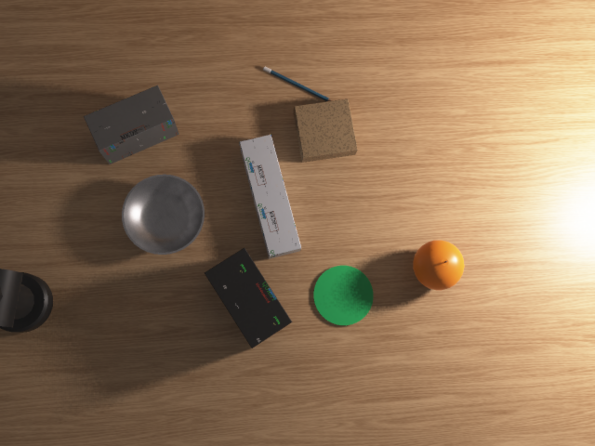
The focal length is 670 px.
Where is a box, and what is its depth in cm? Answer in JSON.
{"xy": [131, 124], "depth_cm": 101.0}
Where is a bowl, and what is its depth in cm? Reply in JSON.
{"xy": [163, 214], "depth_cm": 106.3}
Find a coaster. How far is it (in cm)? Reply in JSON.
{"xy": [343, 295], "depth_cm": 106.0}
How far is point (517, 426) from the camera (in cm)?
104.5
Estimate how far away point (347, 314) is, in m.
1.055
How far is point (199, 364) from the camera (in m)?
1.029
